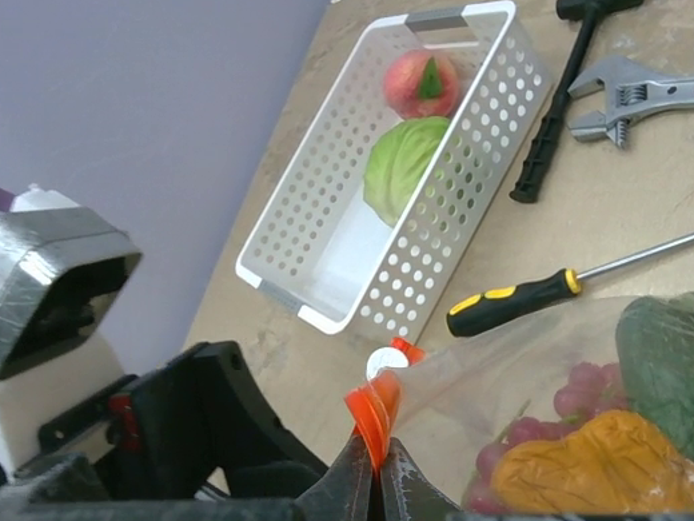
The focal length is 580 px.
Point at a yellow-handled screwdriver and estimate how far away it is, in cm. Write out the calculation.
Pixel: (494, 307)
Endpoints: (447, 325), (681, 236)
Size in the image = sqrt((681 - 447)^2 + (325 - 236)^2) = 250 px
Physical size: about 16.9 cm
Distance from the camera = focal length * physical size / size in the image = 580 * 16.9 / 250 = 39.2 cm
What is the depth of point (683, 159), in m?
0.390
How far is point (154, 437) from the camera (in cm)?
19.7
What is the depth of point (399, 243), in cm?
44.3
